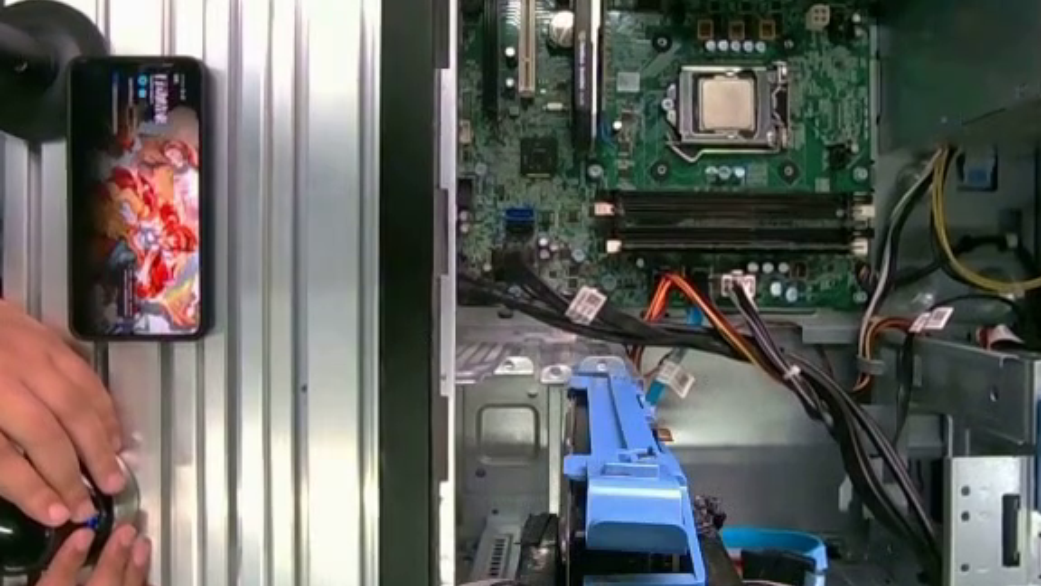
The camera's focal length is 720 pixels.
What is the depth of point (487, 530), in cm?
42.4
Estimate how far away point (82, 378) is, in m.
0.40
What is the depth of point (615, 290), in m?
0.41
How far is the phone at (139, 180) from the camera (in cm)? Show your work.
Actual span ~ 16.3 cm
Edge pixels: (139, 58), (139, 339)
Apparent span = 339 - 58 = 281 px
Distance = focal length * actual span / apparent span = 720 * 16.3 / 281 = 41.8 cm
